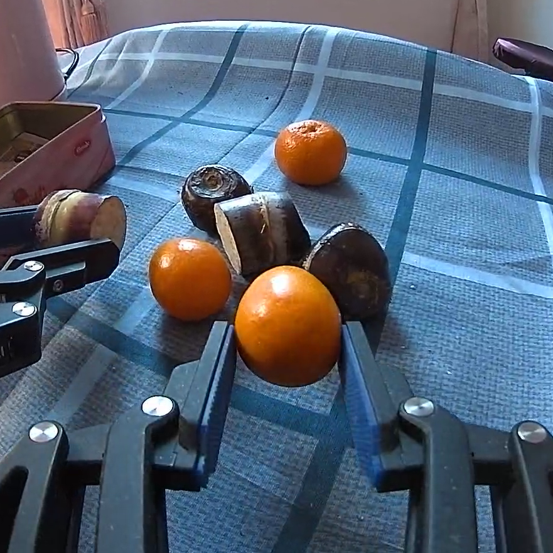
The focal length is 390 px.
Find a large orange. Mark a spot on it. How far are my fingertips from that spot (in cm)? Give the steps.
Where the fingertips would meet: at (286, 339), depth ≈ 12.9 cm
Large orange: at (287, 323), depth ≈ 10.8 cm
Ahead = object depth - fingertip depth = 10.8 - 12.9 = -2.1 cm
Right of the fingertips ≈ 0.0 cm
Down from the fingertips ≈ -1.1 cm
Total distance = √(ahead² + right² + down²) = √((-2.1)² + 0.0² + (-1.1)²) = 2.4 cm
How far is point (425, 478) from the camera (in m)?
0.055
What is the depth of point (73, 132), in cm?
23.1
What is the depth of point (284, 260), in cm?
18.0
